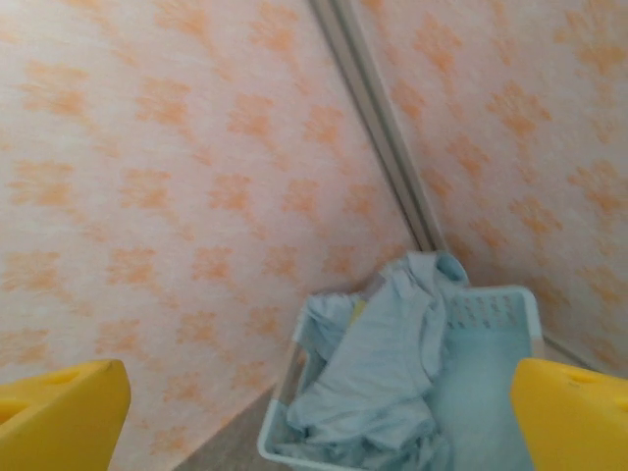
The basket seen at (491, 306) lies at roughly 0.444 m from the camera.
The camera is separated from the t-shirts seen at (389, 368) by 0.447 m.
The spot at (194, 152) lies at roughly 0.426 m from the camera.
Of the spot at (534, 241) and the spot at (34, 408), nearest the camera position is the spot at (34, 408).
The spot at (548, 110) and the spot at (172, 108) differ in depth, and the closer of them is the spot at (548, 110).
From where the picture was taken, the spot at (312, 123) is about 0.476 m away.
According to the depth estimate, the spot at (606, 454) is 0.065 m from the camera.
